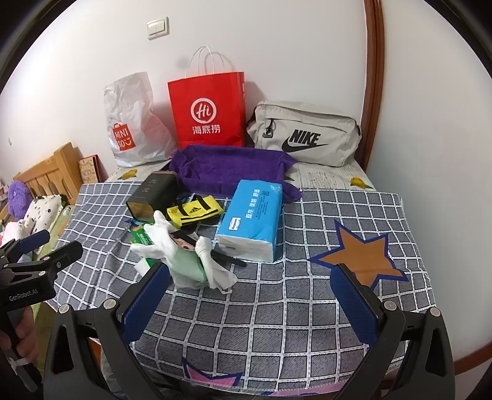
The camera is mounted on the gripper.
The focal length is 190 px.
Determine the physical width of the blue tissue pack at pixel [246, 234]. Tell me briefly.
Best guess: 3.5 inches.
